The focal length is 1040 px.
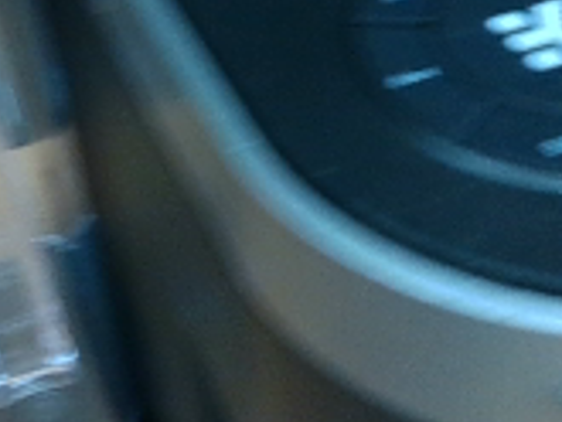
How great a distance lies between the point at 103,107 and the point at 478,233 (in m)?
0.131

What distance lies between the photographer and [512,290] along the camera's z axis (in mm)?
143

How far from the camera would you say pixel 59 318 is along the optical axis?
0.970 ft

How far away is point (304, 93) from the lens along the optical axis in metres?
0.167

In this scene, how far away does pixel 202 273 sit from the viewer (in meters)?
0.217

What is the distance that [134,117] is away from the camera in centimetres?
22.6

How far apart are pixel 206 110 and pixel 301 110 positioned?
16 mm

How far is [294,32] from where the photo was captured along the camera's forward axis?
0.177 m

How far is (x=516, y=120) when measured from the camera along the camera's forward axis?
0.162m

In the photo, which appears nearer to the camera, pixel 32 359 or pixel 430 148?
pixel 430 148

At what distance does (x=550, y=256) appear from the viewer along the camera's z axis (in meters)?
0.146

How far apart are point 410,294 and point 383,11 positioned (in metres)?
0.056

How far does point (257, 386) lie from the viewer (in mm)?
207

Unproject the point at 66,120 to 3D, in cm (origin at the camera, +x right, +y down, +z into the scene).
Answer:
(-6.4, -2.7, 30.6)

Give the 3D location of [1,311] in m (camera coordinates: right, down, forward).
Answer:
(-0.076, 0.027, 0.282)

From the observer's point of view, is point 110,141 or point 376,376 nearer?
point 376,376

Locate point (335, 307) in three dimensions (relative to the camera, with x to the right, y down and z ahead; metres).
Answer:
(0.008, 0.014, 0.159)

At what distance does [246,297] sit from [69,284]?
0.605ft

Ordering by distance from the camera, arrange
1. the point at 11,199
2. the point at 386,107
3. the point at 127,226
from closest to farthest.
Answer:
the point at 386,107
the point at 11,199
the point at 127,226

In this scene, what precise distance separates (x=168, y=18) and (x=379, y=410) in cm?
7.6

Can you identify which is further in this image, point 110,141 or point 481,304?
point 110,141

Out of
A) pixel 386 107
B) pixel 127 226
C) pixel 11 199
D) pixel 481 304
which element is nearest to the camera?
pixel 481 304

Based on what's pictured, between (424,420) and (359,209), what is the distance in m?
0.037
